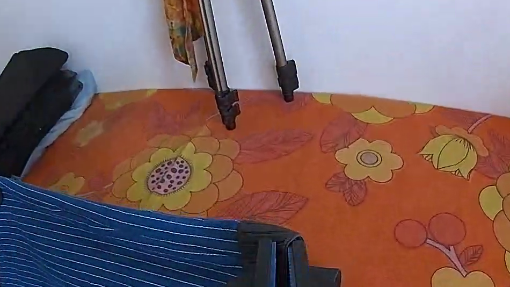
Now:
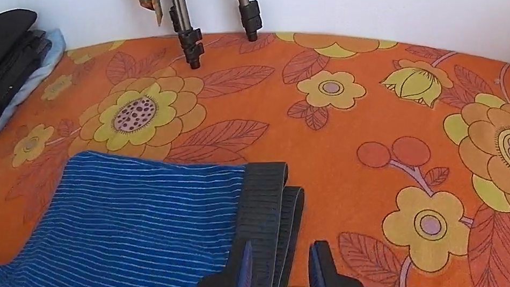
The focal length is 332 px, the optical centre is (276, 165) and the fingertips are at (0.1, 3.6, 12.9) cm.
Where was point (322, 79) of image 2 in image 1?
[360, 148]
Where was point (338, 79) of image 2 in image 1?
[376, 148]
